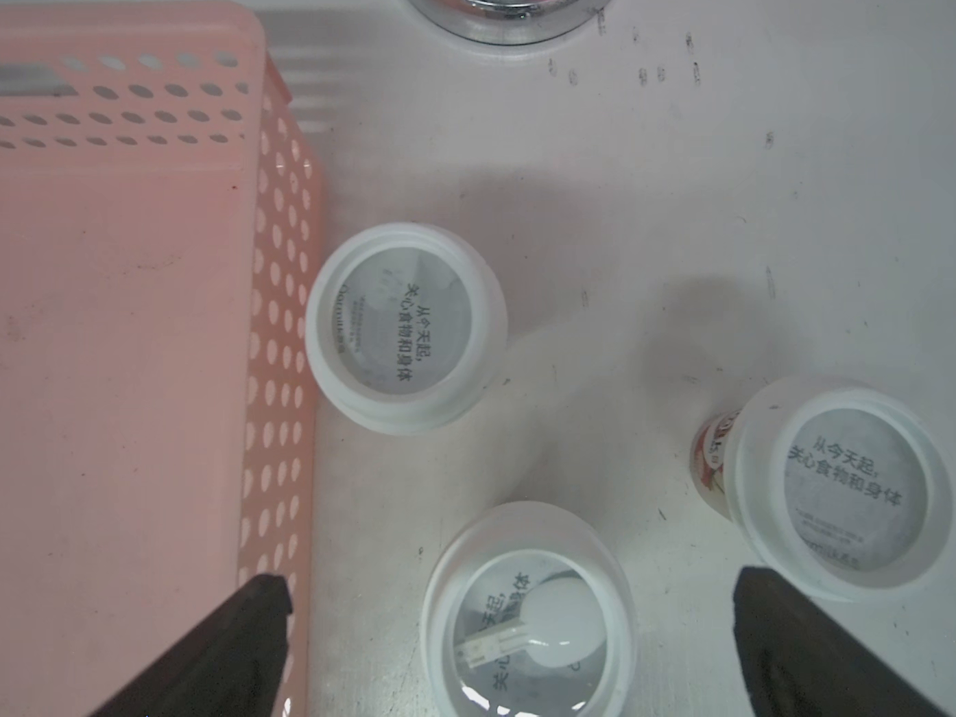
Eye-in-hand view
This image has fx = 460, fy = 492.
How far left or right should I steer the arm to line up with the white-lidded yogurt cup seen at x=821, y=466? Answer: Right: 115 mm.
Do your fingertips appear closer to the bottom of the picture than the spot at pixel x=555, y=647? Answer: No.
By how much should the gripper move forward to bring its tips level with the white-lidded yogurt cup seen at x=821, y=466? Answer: 63 mm.
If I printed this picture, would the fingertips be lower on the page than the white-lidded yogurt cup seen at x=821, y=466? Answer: Yes.
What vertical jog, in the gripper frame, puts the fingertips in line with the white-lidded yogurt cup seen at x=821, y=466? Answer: Down: 26 mm.
